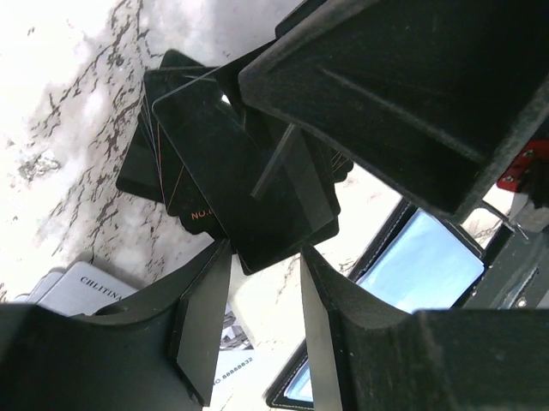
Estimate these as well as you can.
<question>Checking: how far is the point at [403, 130] from my camera right now? Measure in mm. Roughly is fine.</question>
<answer>85mm.</answer>
<question>From this vantage point, how far off is the point at [403, 235]? Measure in mm. Roughly is fine.</question>
<answer>192mm, roughly.</answer>
<question>How far into the scene is the point at [197, 80], counting from the camera? Measure in mm. Roughly is fine.</question>
<answer>I'd estimate 115mm.</answer>
<question>Which object lies further away from the lens, the point at [179, 56] or the point at [263, 255]?</question>
<answer>It would be the point at [263, 255].</answer>
<question>Tell me how far into the scene the point at [314, 139] sits, measured from the camera. Measure in mm. Roughly is fine.</question>
<answer>Roughly 139mm.</answer>
